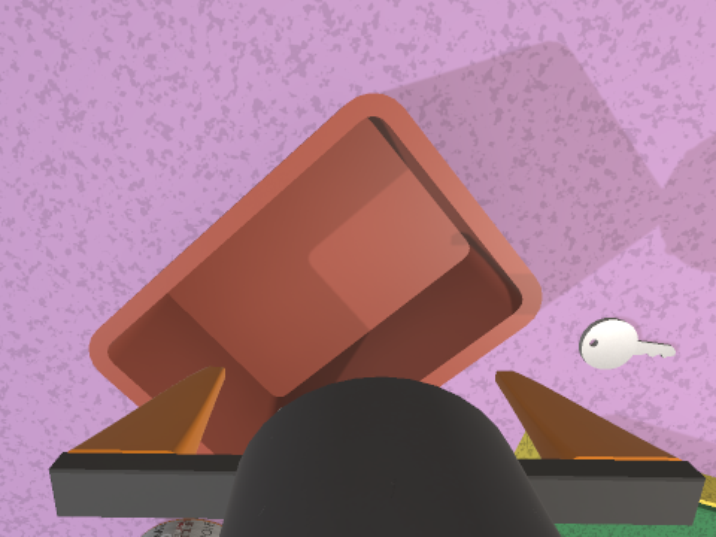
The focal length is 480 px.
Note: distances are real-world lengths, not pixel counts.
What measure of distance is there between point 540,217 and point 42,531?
311 millimetres

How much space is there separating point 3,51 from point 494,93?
0.653ft

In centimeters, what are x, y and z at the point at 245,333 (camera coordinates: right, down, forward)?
(-5.3, 3.1, 22.2)

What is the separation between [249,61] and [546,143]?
0.128 meters

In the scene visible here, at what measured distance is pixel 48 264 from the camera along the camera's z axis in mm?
210

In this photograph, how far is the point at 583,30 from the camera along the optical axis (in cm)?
19.3

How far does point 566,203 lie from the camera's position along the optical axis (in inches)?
8.45

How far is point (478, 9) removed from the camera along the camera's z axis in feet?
0.619

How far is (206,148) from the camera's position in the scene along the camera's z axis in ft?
0.651

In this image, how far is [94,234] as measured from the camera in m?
0.207

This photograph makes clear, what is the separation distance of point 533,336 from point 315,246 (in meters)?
0.113

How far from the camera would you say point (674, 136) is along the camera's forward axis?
208 mm

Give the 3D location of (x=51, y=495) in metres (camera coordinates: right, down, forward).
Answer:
(-0.167, 0.124, 0.249)

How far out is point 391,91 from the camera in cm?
19.6

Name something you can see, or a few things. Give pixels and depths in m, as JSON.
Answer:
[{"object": "key", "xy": [616, 345], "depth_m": 0.234}, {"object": "bin", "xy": [325, 281], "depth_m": 0.216}]
